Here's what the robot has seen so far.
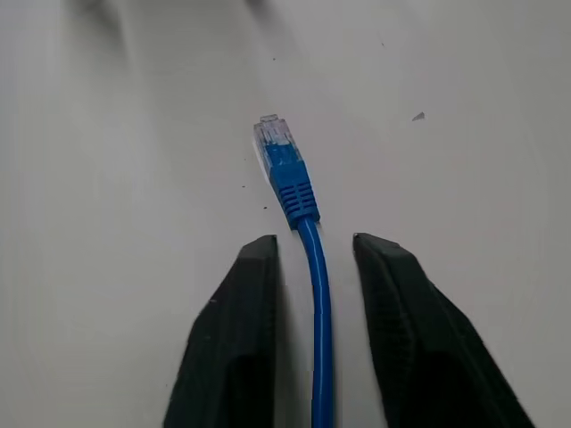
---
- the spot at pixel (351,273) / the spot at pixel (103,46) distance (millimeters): 138
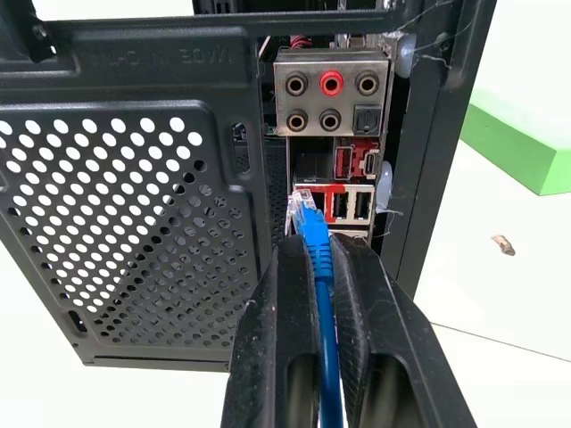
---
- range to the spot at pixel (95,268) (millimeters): 160
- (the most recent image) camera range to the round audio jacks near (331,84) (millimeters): 113
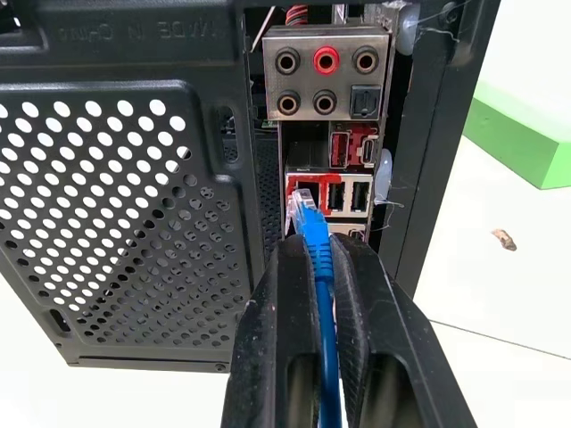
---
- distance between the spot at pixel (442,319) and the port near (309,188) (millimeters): 139
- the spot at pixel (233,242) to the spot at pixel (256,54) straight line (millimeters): 72
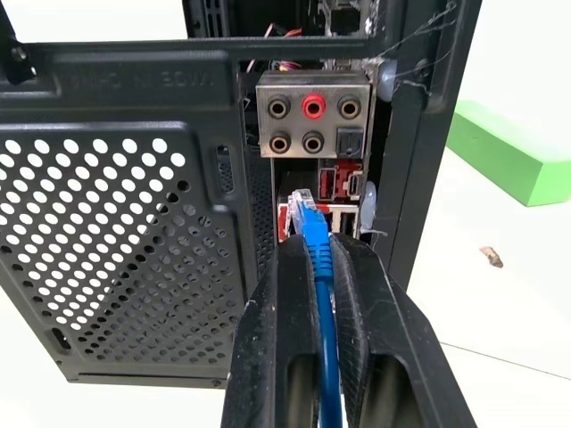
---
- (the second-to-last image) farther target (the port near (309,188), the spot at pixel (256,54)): port near (309,188)
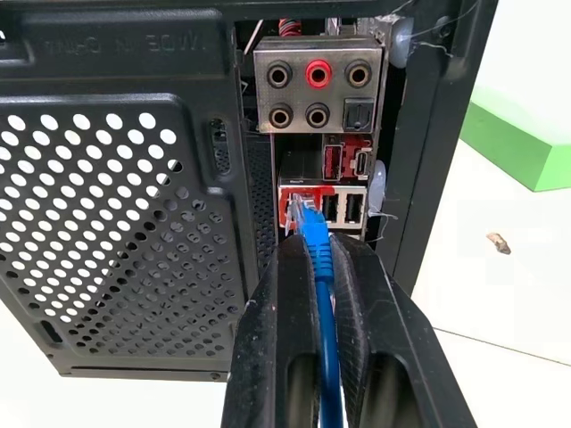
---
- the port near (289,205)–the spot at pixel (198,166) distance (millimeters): 35
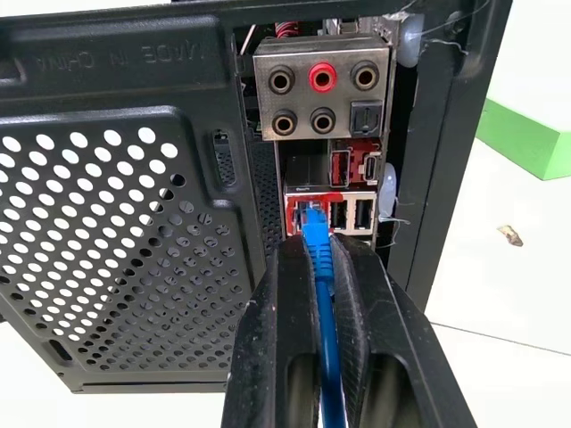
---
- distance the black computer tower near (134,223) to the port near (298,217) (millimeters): 58
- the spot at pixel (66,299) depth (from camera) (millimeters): 148
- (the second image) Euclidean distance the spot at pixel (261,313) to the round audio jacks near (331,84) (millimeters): 79
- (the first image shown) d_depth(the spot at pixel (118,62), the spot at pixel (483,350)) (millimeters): 83
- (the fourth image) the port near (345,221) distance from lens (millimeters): 141
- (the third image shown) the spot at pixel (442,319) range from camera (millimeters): 212
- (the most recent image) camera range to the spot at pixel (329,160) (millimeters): 119
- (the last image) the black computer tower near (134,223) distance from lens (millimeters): 124
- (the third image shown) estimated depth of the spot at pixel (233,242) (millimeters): 144
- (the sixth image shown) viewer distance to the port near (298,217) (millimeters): 121
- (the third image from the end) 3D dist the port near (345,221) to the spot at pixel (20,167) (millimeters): 120
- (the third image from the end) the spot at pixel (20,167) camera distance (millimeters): 121
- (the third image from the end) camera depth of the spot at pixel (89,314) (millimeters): 170
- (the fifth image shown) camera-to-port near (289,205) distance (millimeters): 127
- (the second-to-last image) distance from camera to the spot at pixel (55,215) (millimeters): 128
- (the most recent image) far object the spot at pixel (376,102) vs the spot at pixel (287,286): spot at pixel (376,102)
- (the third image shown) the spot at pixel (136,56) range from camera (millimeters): 97
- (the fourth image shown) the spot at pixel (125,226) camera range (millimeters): 138
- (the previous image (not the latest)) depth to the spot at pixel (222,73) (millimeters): 97
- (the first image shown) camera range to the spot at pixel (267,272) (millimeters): 74
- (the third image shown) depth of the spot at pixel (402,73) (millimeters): 105
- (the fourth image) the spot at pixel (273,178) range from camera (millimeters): 129
